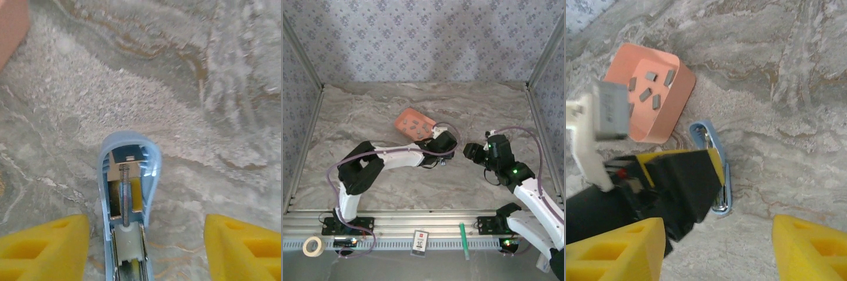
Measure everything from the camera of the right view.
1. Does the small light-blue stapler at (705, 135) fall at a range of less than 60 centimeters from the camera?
Yes
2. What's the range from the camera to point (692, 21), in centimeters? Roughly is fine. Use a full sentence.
The estimated depth of point (692, 21) from the camera is 38 centimeters.
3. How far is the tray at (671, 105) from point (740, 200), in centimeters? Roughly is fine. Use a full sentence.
The segment joining the tray at (671, 105) and point (740, 200) has a length of 16 centimeters.
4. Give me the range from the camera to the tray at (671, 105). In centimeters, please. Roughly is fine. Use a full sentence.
The distance from the camera to the tray at (671, 105) comes out to 32 centimeters.
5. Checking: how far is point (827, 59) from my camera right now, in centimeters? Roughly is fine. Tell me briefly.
The depth at point (827, 59) is 23 centimeters.
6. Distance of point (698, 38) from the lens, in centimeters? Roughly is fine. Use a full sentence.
The estimated depth of point (698, 38) from the camera is 36 centimeters.
